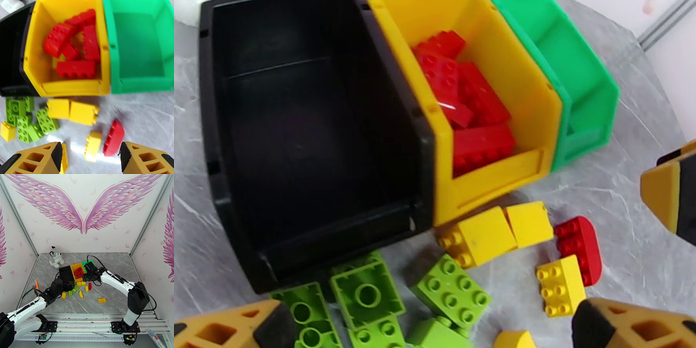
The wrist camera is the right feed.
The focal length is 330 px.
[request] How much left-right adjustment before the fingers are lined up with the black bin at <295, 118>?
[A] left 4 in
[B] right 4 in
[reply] [A]
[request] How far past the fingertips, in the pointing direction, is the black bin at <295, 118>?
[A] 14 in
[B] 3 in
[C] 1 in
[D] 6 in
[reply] [D]
